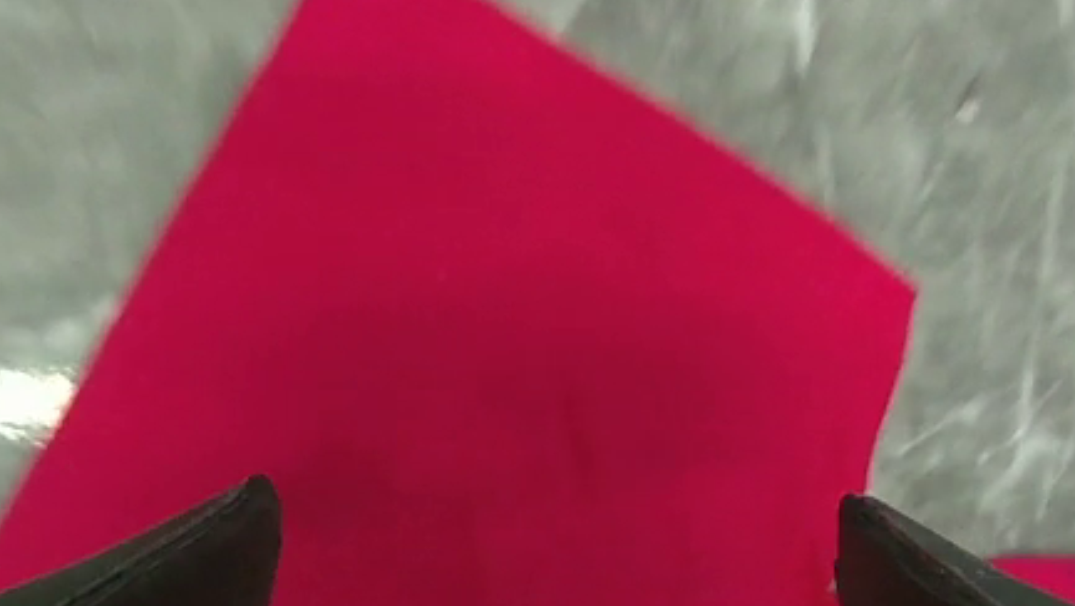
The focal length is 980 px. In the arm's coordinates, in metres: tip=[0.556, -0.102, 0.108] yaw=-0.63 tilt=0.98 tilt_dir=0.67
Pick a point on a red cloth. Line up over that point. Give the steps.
Red cloth: at (554, 376)
Going straight down, the gripper lands at: (429, 484)
Offset right in the image ≈ 0.032 m
Offset up in the image ≈ 0.028 m
Image right, in the arm's axes = (cos(yaw), sin(yaw)) = (cos(-0.63), sin(-0.63)) = (0.808, -0.589)
Image up, in the arm's axes = (-sin(yaw), cos(yaw)) = (0.589, 0.808)
Move = offset right × image right + offset up × image up = 0.032 × (0.808, -0.589) + 0.028 × (0.589, 0.808) = (0.042, 0.004) m
Target = tip + move = (0.556, -0.102) + (0.042, 0.004) = (0.598, -0.098) m
Distance to move = √(0.042² + 0.004²) = 0.042 m
Lined up before moving (within 0.02 m)? 0.042 ≥ 0.02, so no
